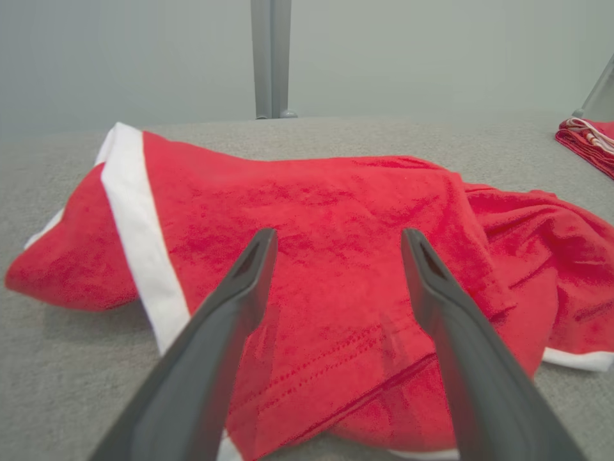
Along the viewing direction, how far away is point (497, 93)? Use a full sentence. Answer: From the lens, point (497, 93) is about 80.3cm away.
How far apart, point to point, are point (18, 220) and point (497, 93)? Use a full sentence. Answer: The Euclidean distance from point (18, 220) to point (497, 93) measures 99.9cm.
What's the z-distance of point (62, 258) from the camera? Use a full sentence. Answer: Point (62, 258) sits 13.5cm from the camera.
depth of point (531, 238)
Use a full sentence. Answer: Point (531, 238) lies at roughly 17.9cm from the camera.
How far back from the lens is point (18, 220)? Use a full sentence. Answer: The range from the camera to point (18, 220) is 20.0cm.
